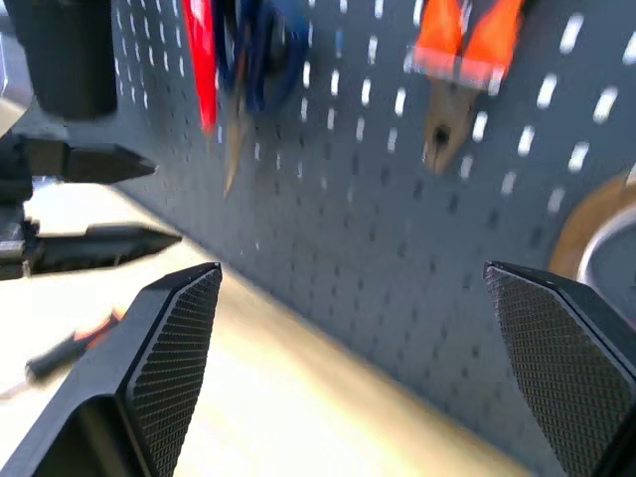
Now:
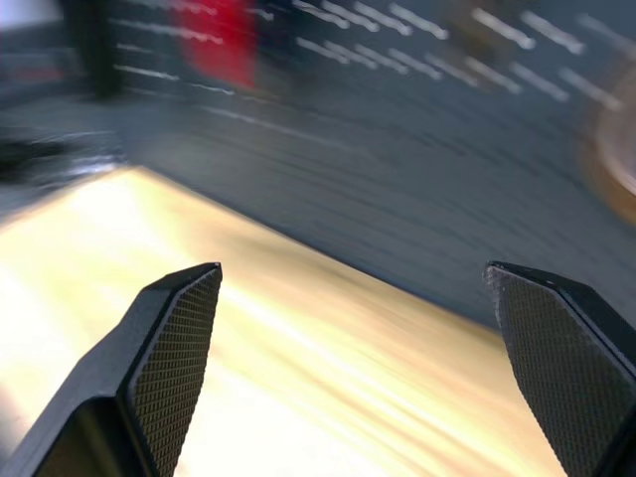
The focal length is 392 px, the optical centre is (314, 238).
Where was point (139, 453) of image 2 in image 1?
on the gripper
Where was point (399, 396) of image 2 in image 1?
out of view
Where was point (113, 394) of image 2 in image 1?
on the gripper
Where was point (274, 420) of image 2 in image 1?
out of view
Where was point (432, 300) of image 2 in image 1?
[407, 390]
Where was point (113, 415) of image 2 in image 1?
on the gripper
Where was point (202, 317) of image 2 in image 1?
on the gripper
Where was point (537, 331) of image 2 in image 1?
on the gripper
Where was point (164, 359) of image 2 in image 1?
on the gripper
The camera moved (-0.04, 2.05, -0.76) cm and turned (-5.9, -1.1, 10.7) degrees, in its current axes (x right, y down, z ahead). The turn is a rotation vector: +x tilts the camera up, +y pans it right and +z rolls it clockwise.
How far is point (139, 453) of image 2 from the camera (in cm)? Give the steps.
Same point in image 1: it moves with the camera, so can't triangulate
Depth by eye ≈ 6.2 cm
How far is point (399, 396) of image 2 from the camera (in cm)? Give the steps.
Same point in image 1: out of view, so can't triangulate
Depth by eye ≈ 27.5 cm
